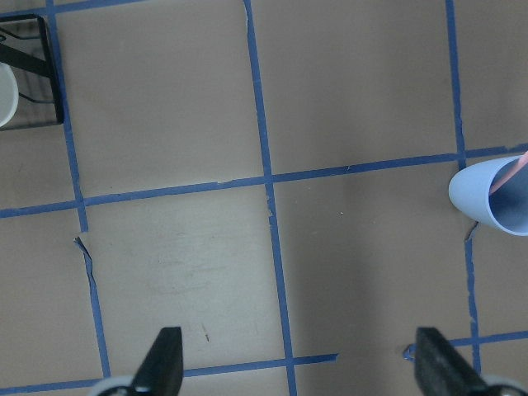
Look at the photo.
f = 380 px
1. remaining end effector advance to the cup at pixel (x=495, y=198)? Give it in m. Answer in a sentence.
Ignoring sideways offset, the cup at pixel (x=495, y=198) is ahead of the fingertips along the approach axis by 0.311 m.
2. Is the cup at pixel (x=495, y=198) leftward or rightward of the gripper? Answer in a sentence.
The lateral correction needed for the cup at pixel (x=495, y=198) is to the right.
